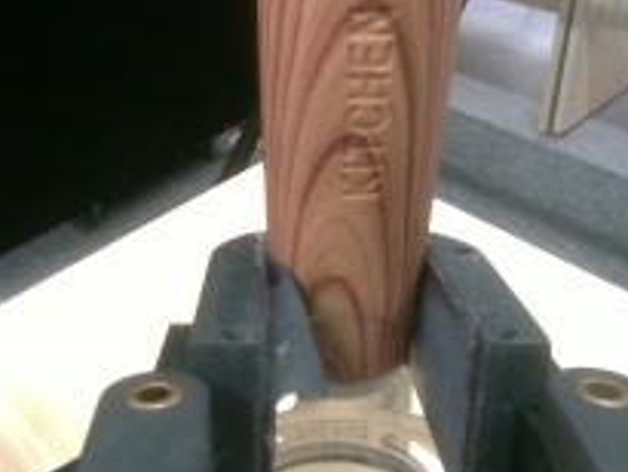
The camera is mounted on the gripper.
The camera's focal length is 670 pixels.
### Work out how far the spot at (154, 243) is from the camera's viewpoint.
Somewhere near 58.9cm.

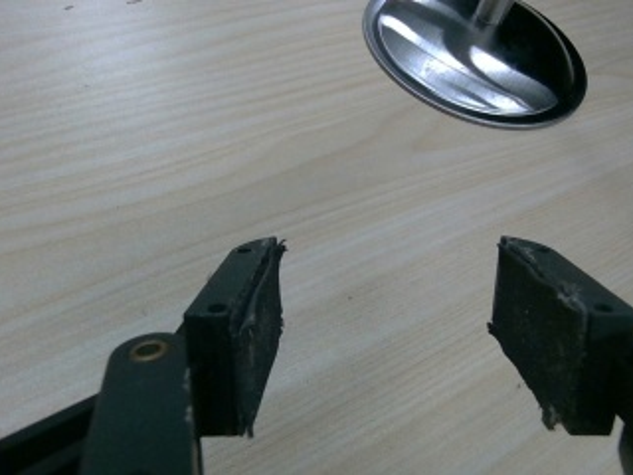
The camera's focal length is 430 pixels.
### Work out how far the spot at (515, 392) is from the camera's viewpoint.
Somewhere near 15.7cm.

